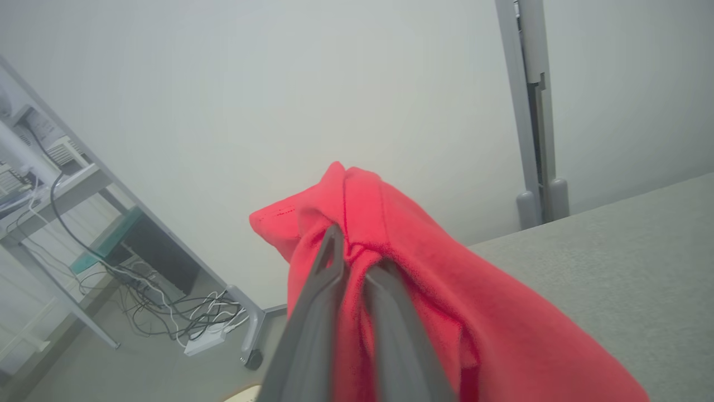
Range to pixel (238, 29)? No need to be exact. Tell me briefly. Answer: It's 19 inches away.
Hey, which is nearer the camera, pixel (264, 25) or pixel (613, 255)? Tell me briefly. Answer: Pixel (613, 255) is closest.
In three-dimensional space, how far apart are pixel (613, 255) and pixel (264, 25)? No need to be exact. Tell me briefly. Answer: About 25 inches, straight-line.
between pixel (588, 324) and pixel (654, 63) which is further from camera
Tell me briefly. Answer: I think pixel (654, 63).
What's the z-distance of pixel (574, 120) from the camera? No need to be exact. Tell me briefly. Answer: Depth: 23 inches.
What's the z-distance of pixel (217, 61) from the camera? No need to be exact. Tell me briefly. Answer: Estimated at 20 inches.
